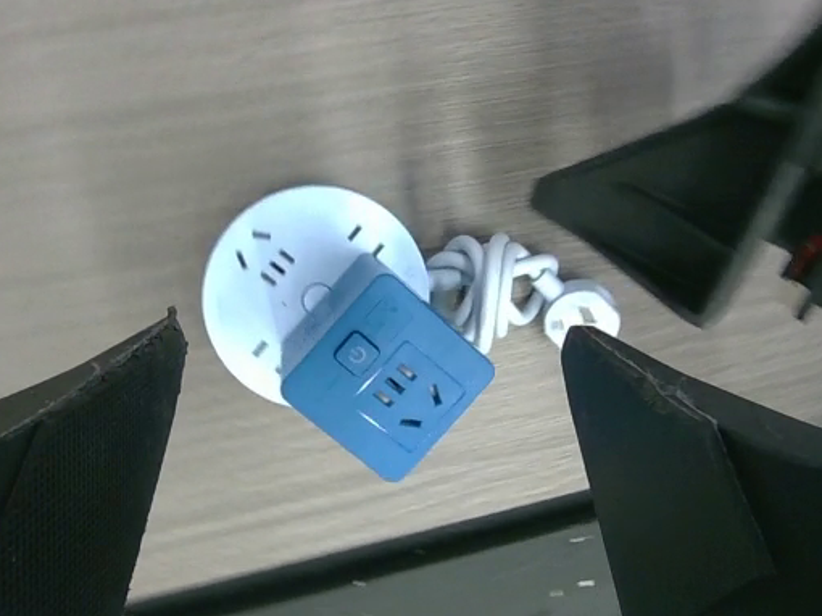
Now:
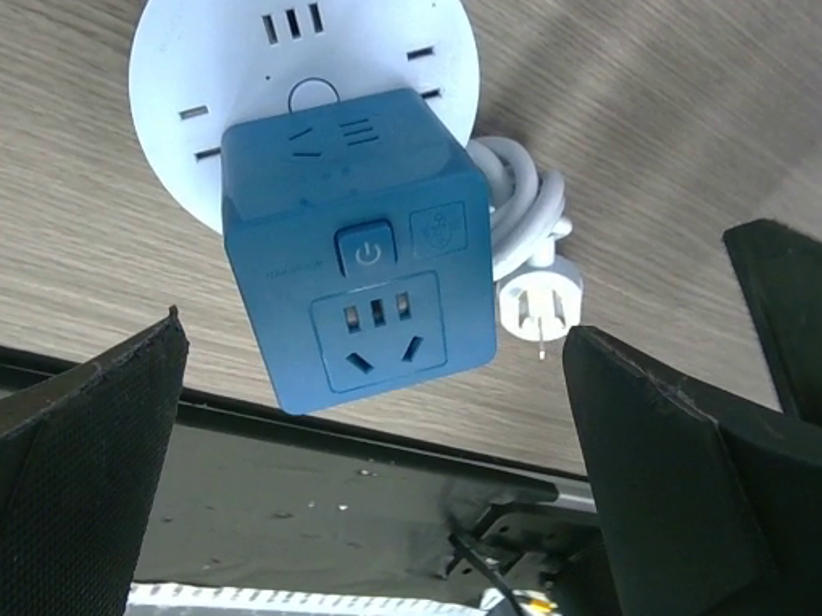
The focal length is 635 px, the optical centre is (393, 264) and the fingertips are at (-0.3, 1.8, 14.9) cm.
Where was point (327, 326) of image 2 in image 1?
[373, 411]
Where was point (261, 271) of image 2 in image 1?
[313, 400]
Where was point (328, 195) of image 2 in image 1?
[320, 337]
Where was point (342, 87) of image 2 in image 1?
[327, 280]
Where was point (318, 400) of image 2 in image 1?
[404, 463]
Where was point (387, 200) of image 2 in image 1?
[348, 319]
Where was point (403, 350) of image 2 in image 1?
[431, 399]
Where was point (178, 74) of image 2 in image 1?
[240, 333]
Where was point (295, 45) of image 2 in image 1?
[287, 277]
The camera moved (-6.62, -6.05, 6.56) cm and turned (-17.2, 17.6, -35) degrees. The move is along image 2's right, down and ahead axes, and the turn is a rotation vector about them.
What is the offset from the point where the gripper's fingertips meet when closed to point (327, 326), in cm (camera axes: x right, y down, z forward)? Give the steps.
Match in image 1: (373, 411)
Lens distortion: small
Without the rotation = (373, 411) rotated by (17.2, -17.6, 35) degrees = (154, 130)
Shift in y = 130 − 326 = -196 px
Pixels from centre = 130 − 264 = -134 px
Depth = (focal length × move down − pixels from centre × move ahead) / shift = (635 × (-6.05) − (-134) × 6.56) / (-196) = (-3841.75 − (-879.04)) / (-196) = -2962.71 / (-196) = 15.1 cm
Right of the camera = (x − centre x) × depth / focal length = (327 − 393) × 15.1 / 635 = -1.6 cm
Down from the camera = (y − centre y) × depth / focal length = (326 − 264) × 15.1 / 635 = 1.5 cm
From the fingertips = (right, down, depth) − fingertips = (-1.6, 1.5, 15.1) − (-0.3, 1.8, 14.9) = (-1.3, -0.3, 0.2) cm
Between the fingers? yes
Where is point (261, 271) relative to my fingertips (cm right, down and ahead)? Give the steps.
Match in image 1: (313, 400)
Lens distortion: small
Without the rotation = (313, 400) rotated by (17.2, -17.6, 35) degrees = (100, 81)
Shift in y = 81 − 271 = -190 px
Pixels from centre = 81 − 264 = -183 px
Depth = (focal length × move down − pixels from centre × move ahead) / shift = (635 × (-6.05) − (-183) × 6.56) / (-190) = (-3841.75 − (-1200.48)) / (-190) = -2641.27 / (-190) = 13.9 cm
Right of the camera = (x − centre x) × depth / focal length = (261 − 393) × 13.9 / 635 = -2.9 cm
Down from the camera = (y − centre y) × depth / focal length = (271 − 264) × 13.9 / 635 = 0.2 cm
From the fingertips = (right, down, depth) − fingertips = (-2.9, 0.2, 13.9) − (-0.3, 1.8, 14.9) = (-2.6, -1.6, -1.0) cm
Between the fingers? no
